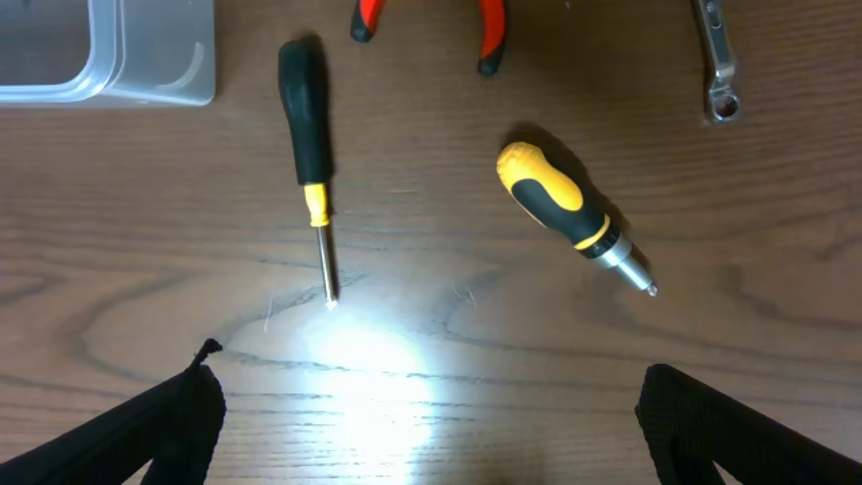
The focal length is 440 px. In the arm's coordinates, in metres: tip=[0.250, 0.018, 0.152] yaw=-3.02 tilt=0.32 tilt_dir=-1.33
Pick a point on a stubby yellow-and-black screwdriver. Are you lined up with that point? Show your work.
Stubby yellow-and-black screwdriver: pixel (546, 193)
Spot straight below the gripper: (439, 267)
Error right in the picture ≈ 0.054 m
Error up in the picture ≈ 0.045 m
Picture right, in the arm's axes = (cos(yaw), sin(yaw)) = (cos(-3.02), sin(-3.02)) = (-0.993, -0.121)
Picture up, in the arm's axes = (-sin(yaw), cos(yaw)) = (0.121, -0.993)
Move = error right × picture right + error up × picture up = 0.054 × (-0.993, -0.121) + 0.045 × (0.121, -0.993) = (-0.048, -0.051) m
Target = tip + move = (0.250, 0.018) + (-0.048, -0.051) = (0.202, -0.033) m
Distance to move = √((-0.048)² + (-0.051)²) = 0.070 m
Lined up (within 0.02 m)? 0.070 ≥ 0.02, so no
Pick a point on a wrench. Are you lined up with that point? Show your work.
Wrench: pixel (722, 100)
Spot straight below the gripper: (439, 267)
Error right in the picture ≈ 0.152 m
Error up in the picture ≈ 0.095 m
Picture right, in the arm's axes = (cos(yaw), sin(yaw)) = (cos(-3.02), sin(-3.02)) = (-0.993, -0.121)
Picture up, in the arm's axes = (-sin(yaw), cos(yaw)) = (0.121, -0.993)
Move = error right × picture right + error up × picture up = 0.152 × (-0.993, -0.121) + 0.095 × (0.121, -0.993) = (-0.139, -0.113) m
Target = tip + move = (0.250, 0.018) + (-0.139, -0.113) = (0.111, -0.095) m
Distance to move = √((-0.139)² + (-0.113)²) = 0.179 m
Lined up (within 0.02 m)? 0.179 ≥ 0.02, so no
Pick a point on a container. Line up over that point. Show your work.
Container: pixel (94, 53)
Spot straight below the gripper: (439, 267)
Error right in the picture ≈ -0.123 m
Error up in the picture ≈ 0.094 m
Picture right, in the arm's axes = (cos(yaw), sin(yaw)) = (cos(-3.02), sin(-3.02)) = (-0.993, -0.121)
Picture up, in the arm's axes = (-sin(yaw), cos(yaw)) = (0.121, -0.993)
Move = error right × picture right + error up × picture up = -0.123 × (-0.993, -0.121) + 0.094 × (0.121, -0.993) = (0.134, -0.078) m
Target = tip + move = (0.250, 0.018) + (0.134, -0.078) = (0.384, -0.060) m
Distance to move = √(0.134² + (-0.078)²) = 0.155 m
Lined up to begin with (within 0.02 m)? 0.155 ≥ 0.02, so no
